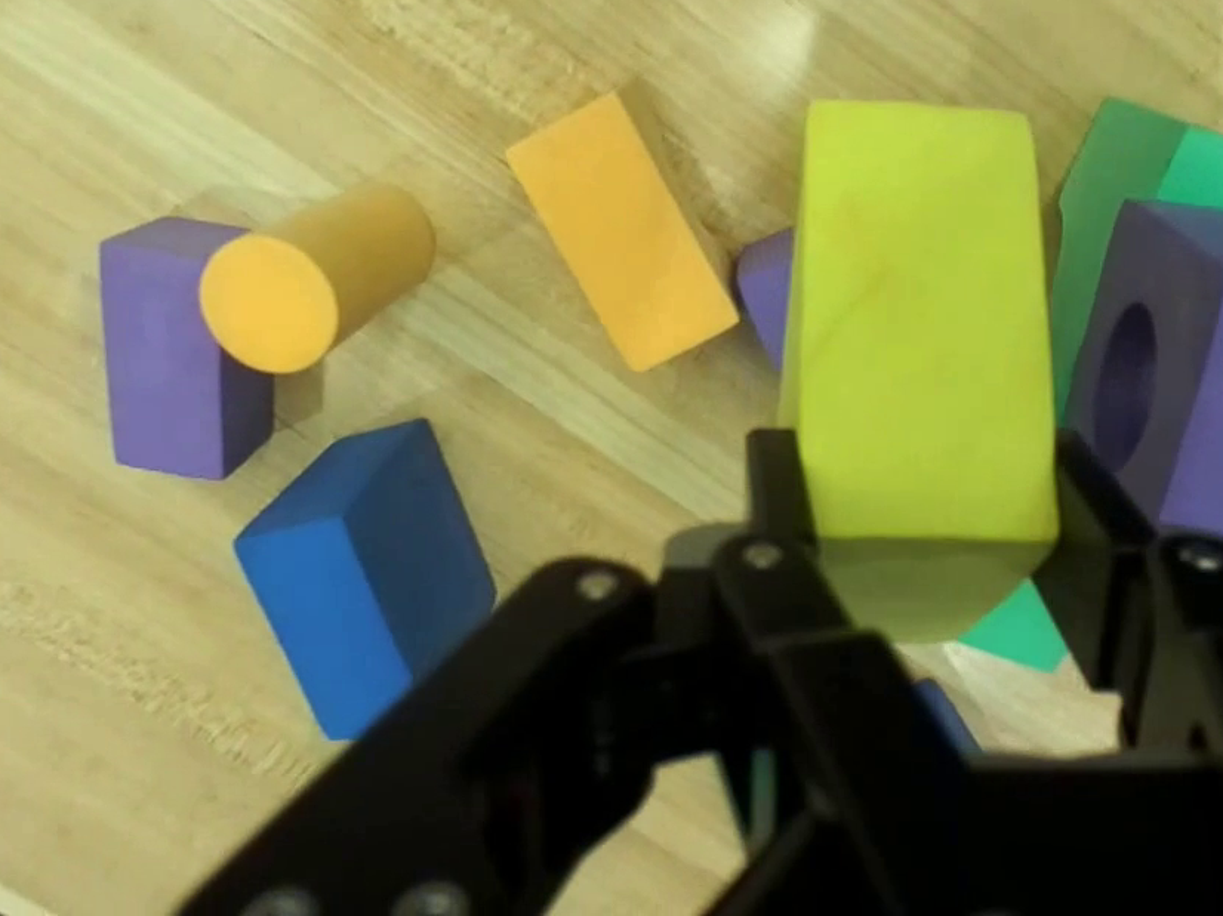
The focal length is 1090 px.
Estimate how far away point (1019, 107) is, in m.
0.33
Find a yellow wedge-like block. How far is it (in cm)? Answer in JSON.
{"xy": [915, 381], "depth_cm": 15.8}
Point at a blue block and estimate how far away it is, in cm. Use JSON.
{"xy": [362, 558], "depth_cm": 31.8}
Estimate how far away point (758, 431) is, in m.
0.16
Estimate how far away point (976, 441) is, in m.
0.15
